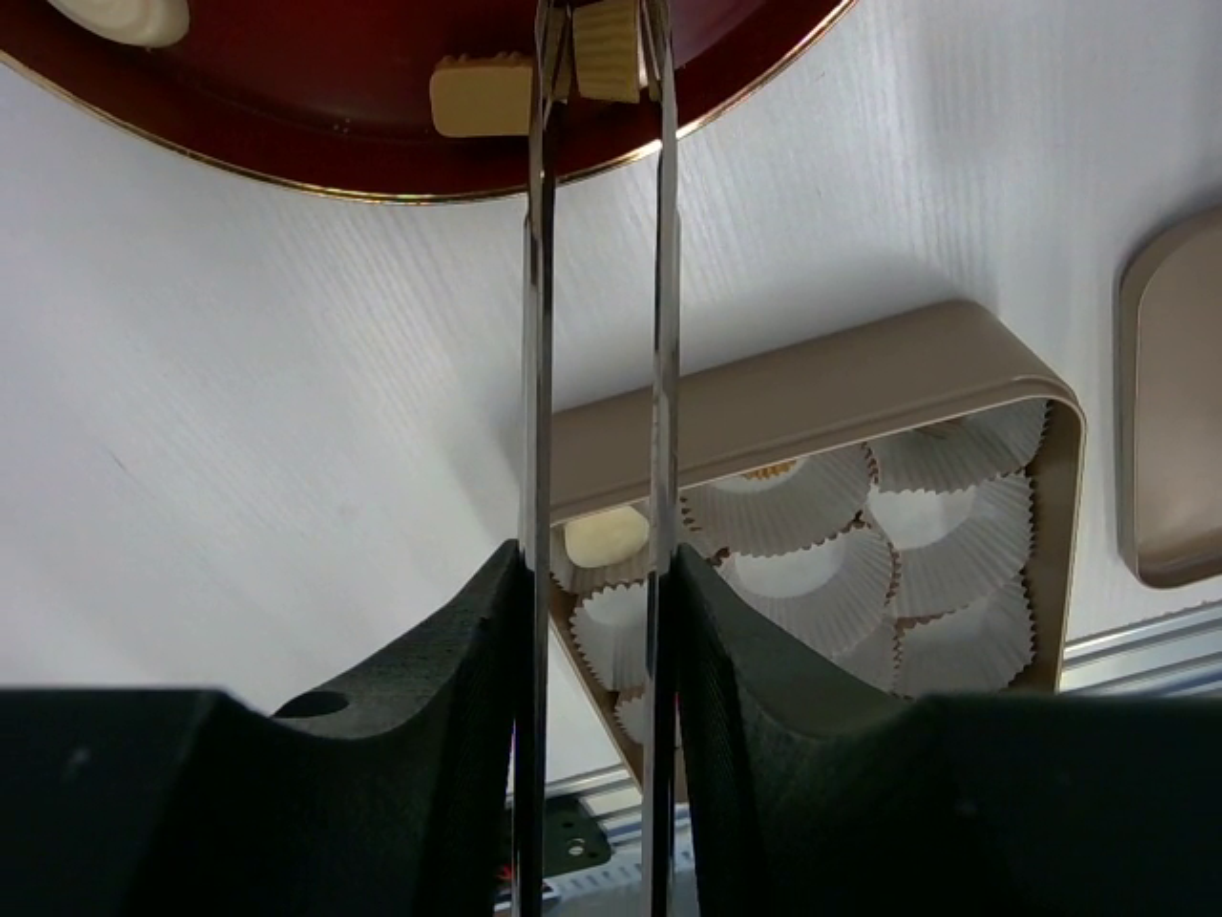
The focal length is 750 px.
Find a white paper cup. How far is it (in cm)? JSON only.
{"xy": [974, 648], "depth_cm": 34.3}
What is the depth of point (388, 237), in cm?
23.8
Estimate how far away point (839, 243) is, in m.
0.249
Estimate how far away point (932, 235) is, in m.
0.249
